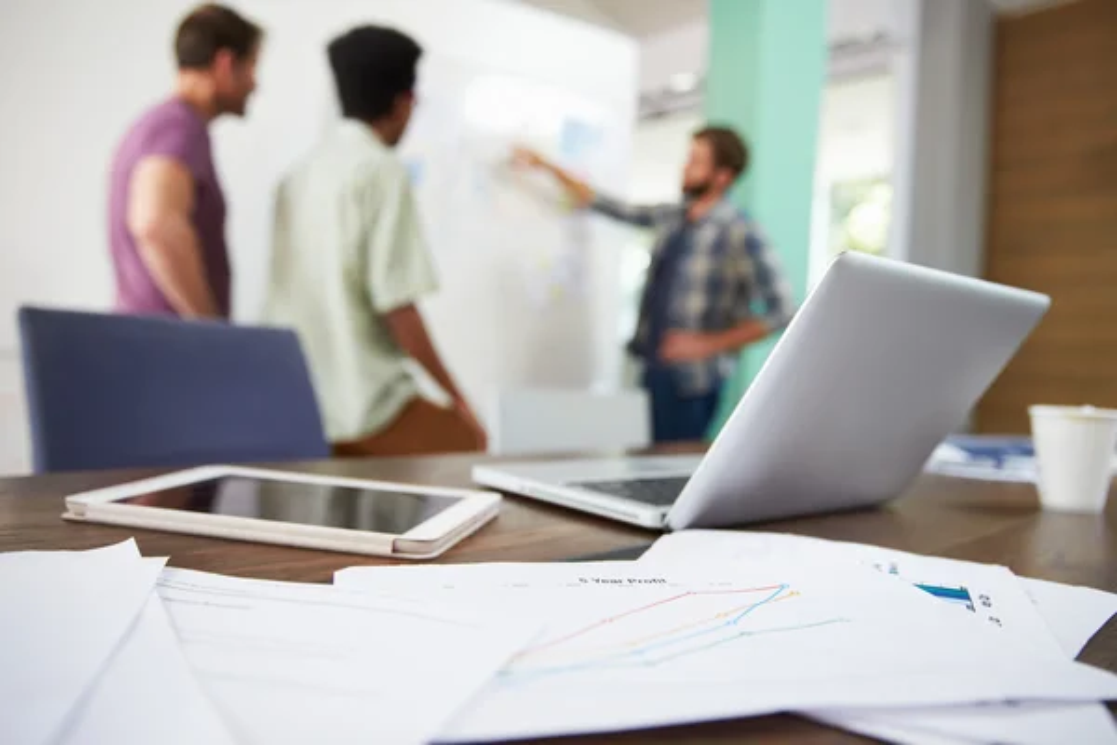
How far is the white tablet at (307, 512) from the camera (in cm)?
60.5
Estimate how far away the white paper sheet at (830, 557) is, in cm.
54.2
